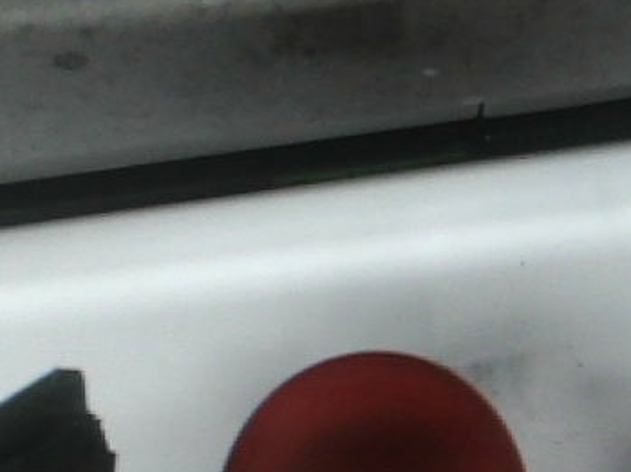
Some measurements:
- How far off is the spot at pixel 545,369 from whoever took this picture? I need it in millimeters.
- about 182 mm
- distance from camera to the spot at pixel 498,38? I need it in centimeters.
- about 12 cm
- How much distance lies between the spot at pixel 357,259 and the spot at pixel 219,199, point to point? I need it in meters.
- about 0.03 m
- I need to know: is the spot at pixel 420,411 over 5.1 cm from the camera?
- yes
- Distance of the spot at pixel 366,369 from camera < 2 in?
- no
